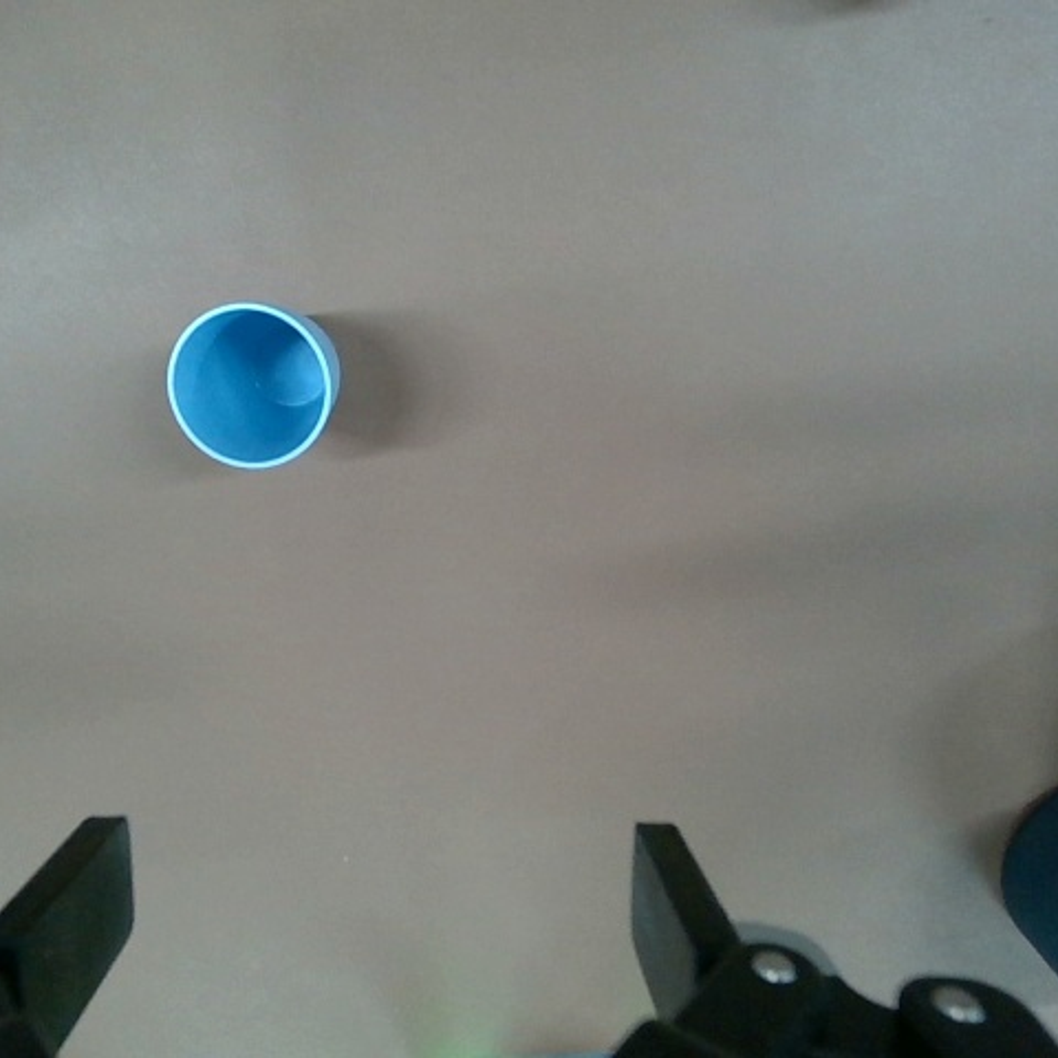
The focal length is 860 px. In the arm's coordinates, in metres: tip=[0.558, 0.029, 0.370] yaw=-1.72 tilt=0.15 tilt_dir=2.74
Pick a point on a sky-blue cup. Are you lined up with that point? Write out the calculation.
Sky-blue cup: pixel (252, 373)
Spot straight below the gripper: (444, 473)
Offset right in the picture ≈ -0.112 m
Offset up in the picture ≈ 0.063 m
Picture right, in the arm's axes = (cos(yaw), sin(yaw)) = (cos(-1.72), sin(-1.72)) = (-0.149, -0.989)
Picture up, in the arm's axes = (-sin(yaw), cos(yaw)) = (0.989, -0.149)
Move = offset right × picture right + offset up × picture up = -0.112 × (-0.149, -0.989) + 0.063 × (0.989, -0.149) = (0.079, 0.101) m
New position = tip + move = (0.558, 0.029) + (0.079, 0.101) = (0.637, 0.130) m
Length of the move = √(0.079² + 0.101²) = 0.128 m
Lined up (within 0.02 m)? 0.128 ≥ 0.02, so no
